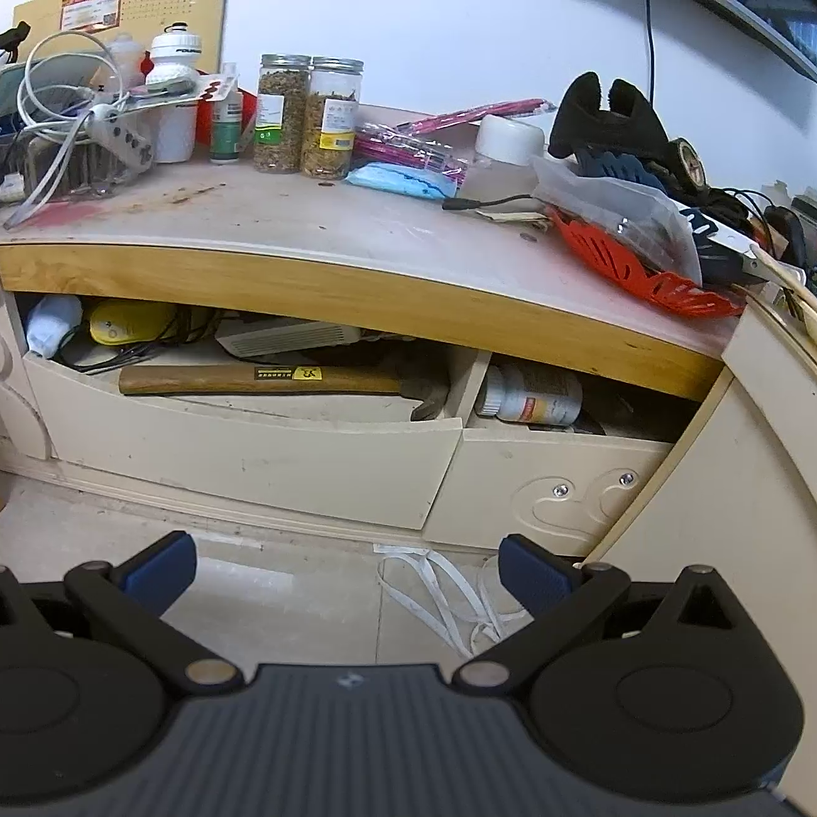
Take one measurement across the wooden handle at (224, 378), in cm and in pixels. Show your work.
True size ≈ 26.8 cm
Opposite edges: (119, 379), (398, 378)
Size in pixels = √((398 - 119)² + (379 - 378)²) = 279 px
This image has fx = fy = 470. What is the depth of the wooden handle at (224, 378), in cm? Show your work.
Distance = focal length × true size / size in pixels = 470 × 26.8 / 279 = 45.1 cm
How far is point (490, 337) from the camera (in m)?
0.330
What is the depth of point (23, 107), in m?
0.301
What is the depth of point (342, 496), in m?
0.469
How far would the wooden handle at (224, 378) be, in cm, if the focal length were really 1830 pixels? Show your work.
Distance = focal length × true size / size in pixels = 1830 × 26.8 / 279 = 175.8 cm
